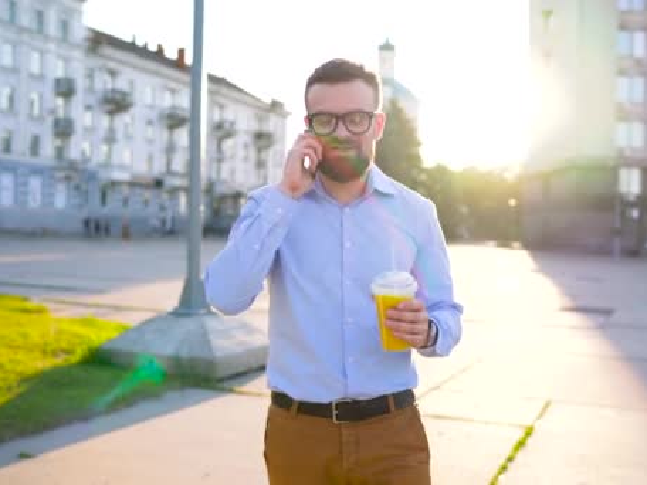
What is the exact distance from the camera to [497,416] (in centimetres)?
552

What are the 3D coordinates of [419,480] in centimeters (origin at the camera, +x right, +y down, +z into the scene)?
(29, 72, 226)

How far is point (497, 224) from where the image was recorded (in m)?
78.6

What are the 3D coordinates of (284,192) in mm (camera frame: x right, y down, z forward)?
(-115, -149, 2204)

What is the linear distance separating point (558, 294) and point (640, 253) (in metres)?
34.8

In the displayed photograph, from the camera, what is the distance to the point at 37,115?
5236cm

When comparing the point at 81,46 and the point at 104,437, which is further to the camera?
the point at 81,46

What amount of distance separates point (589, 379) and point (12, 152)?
49.6 meters

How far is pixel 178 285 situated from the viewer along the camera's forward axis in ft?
51.7

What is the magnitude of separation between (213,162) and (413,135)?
22354 mm

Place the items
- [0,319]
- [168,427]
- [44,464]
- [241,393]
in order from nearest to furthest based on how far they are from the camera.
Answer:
[44,464]
[168,427]
[241,393]
[0,319]

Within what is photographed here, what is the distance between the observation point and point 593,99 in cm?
4764

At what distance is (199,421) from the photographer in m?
5.11

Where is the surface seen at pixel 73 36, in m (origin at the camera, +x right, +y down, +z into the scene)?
(-18.18, -15.00, 54.51)

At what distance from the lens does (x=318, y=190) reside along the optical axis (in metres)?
2.37

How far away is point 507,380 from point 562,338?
3241 mm

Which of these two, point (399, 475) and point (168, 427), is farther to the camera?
point (168, 427)

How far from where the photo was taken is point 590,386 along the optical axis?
6678 millimetres

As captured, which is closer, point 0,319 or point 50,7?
point 0,319

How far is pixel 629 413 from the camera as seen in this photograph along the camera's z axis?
567 cm

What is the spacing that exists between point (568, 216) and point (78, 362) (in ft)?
151

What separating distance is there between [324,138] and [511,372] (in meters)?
5.63

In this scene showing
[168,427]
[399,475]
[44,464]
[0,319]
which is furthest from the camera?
[0,319]
